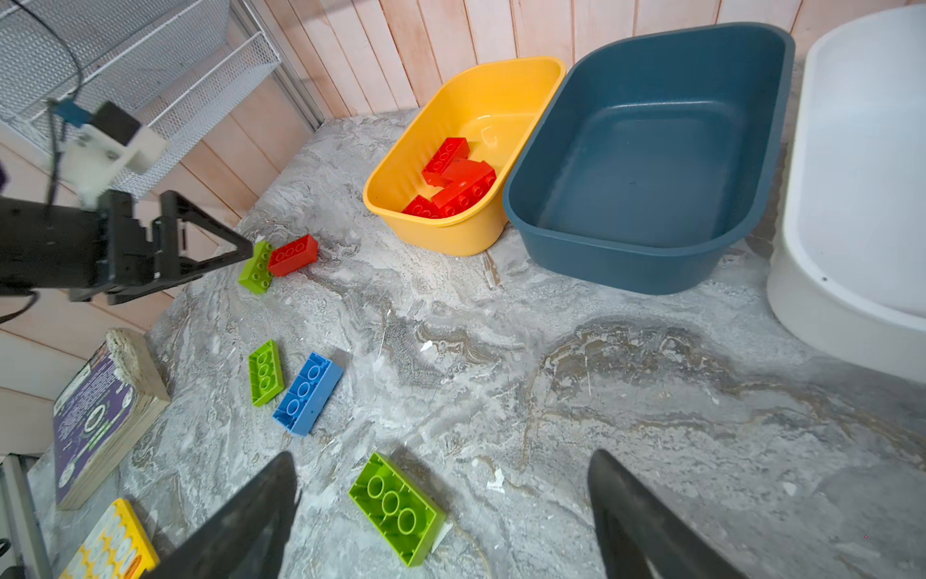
[request] If a second camera were placed far out along the first camera's view direction, facing back at it, which object would it see as closer, the blue lego near 297,413 or the lime green brick near 255,278?
[reply] The lime green brick
[request] Would you disagree or agree that, from the camera's view, the lime green brick near 255,278 is not on the gripper's right?
[reply] Agree
[request] A rope from the camera is just long enough to reach the blue lego near 297,413. Would it reach the lime green brick near 255,278 too?
[reply] No
